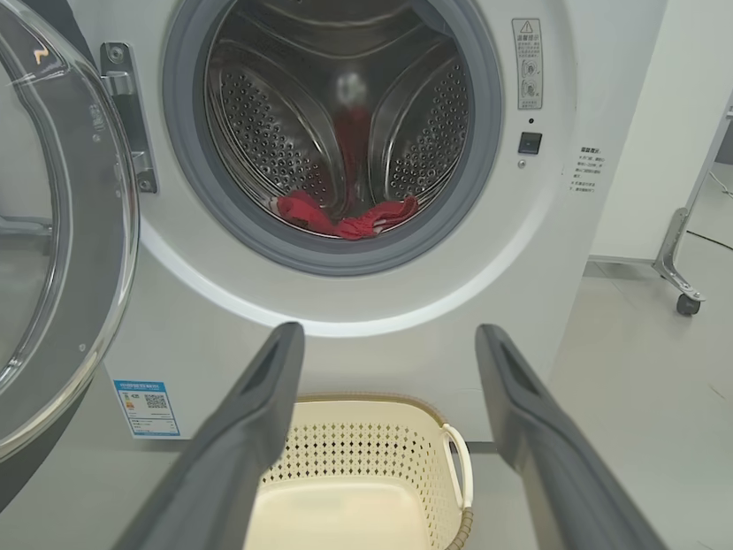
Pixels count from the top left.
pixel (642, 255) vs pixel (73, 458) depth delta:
51.2 centimeters
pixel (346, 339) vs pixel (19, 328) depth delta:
20.1 centimeters
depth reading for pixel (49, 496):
53.8 centimeters
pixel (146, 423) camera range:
56.7 centimeters
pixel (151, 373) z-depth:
52.1 centimeters
